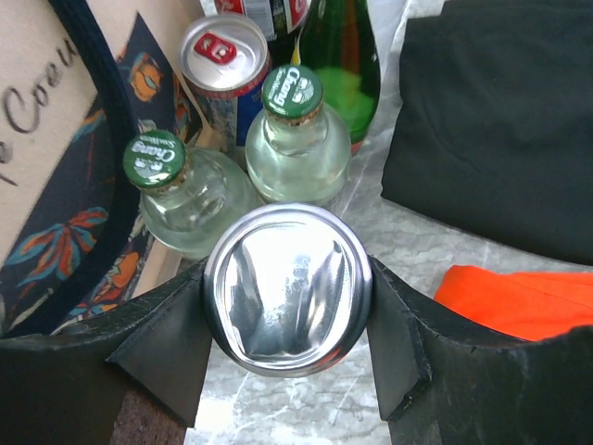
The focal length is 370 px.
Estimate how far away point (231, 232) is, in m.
0.124
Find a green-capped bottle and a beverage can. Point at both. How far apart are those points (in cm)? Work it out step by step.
Green-capped bottle: at (196, 192), depth ~ 17.9 cm
Beverage can: at (276, 18), depth ~ 21.7 cm
Gap across the image ~ 11.4 cm
Depth gap = 21.7 - 17.9 = 3.8 cm
Straight-line distance = sqrt(gap across the image**2 + depth gap**2) = sqrt(11.4**2 + 3.8**2) = 12.0 cm
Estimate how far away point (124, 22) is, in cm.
17.4
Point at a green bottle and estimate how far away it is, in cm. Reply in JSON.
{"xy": [336, 46], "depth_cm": 20.4}
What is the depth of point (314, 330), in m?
0.114
